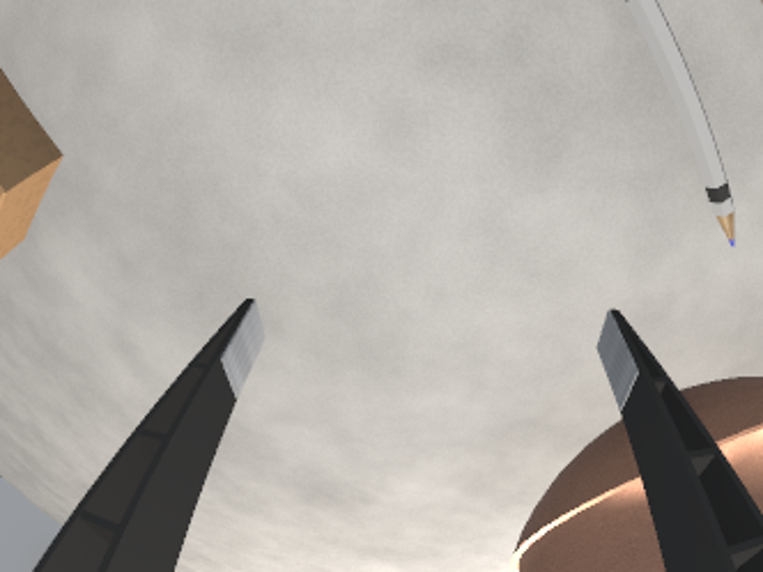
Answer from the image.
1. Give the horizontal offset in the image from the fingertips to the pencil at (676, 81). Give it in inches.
Best guess: 2.2 inches to the right.
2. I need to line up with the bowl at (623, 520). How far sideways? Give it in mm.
About 99 millimetres to the right, I think.
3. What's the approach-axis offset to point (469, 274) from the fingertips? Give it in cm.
0.6 centimetres along the approach axis.
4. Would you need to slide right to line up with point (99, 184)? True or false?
False
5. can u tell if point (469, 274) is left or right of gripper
Right!
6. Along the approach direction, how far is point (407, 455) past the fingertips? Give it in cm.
Around 1.0 centimetres forward.
